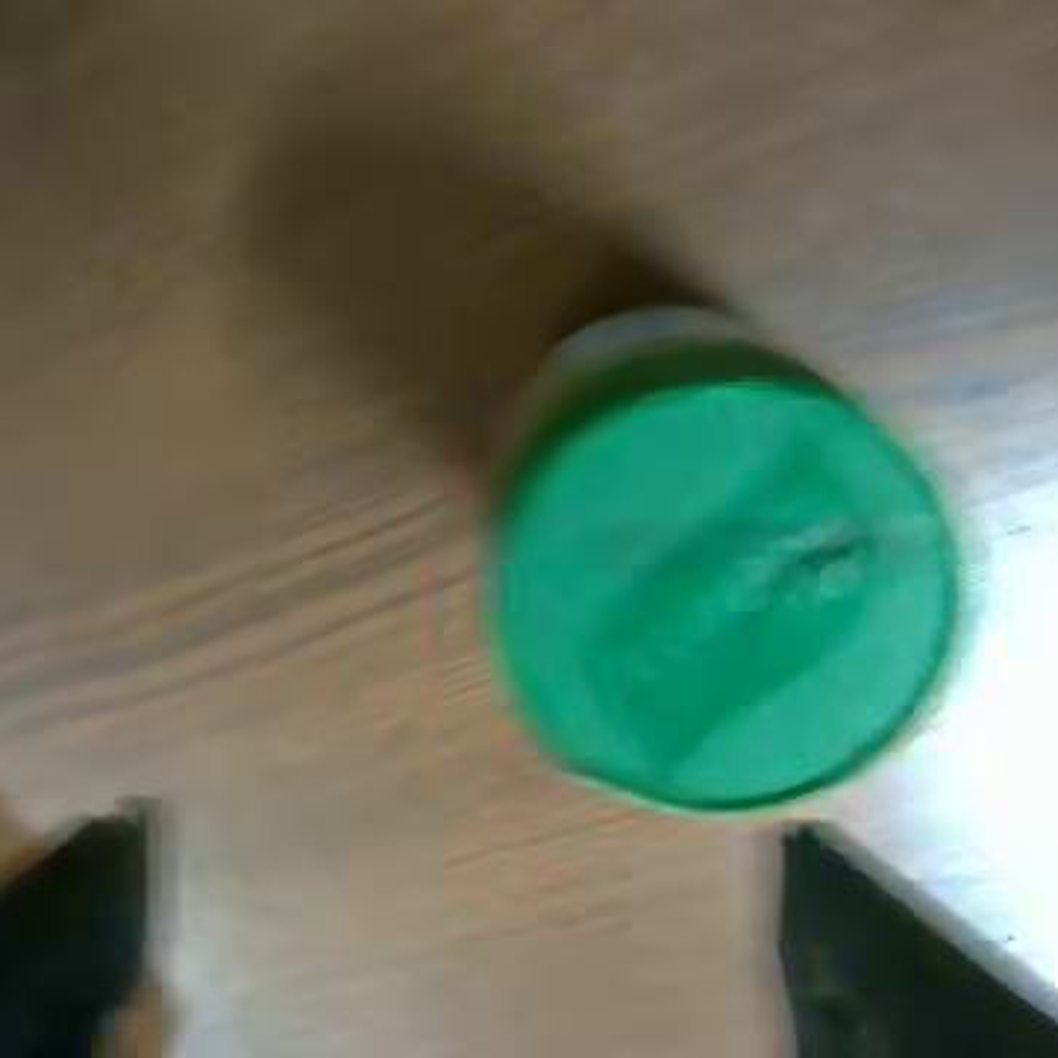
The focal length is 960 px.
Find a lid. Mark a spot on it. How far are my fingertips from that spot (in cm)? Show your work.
Where the fingertips would meet: pixel (433, 876), depth ≈ 9.5 cm
Lid: pixel (724, 589), depth ≈ 14.1 cm
Ahead = object depth − fingertip depth = 14.1 − 9.5 = 4.6 cm
Right of the fingertips ≈ 4.3 cm
Down from the fingertips ≈ -2.5 cm
Straight-line distance = √(ahead² + right² + down²) = √(4.6² + 4.3² + (-2.5)²) = 6.8 cm
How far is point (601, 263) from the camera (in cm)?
19.9
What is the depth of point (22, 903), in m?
0.073
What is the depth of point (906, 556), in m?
0.137
